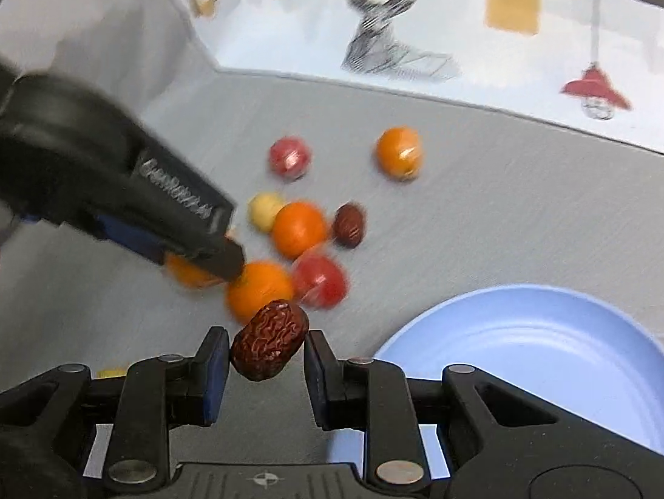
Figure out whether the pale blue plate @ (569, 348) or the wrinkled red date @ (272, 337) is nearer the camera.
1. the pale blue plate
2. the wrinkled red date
2
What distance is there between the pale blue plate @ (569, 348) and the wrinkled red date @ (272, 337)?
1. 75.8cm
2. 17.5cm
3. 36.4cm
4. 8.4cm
2
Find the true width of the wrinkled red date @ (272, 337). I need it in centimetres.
1.8cm
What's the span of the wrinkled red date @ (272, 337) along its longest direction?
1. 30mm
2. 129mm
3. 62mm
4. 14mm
1
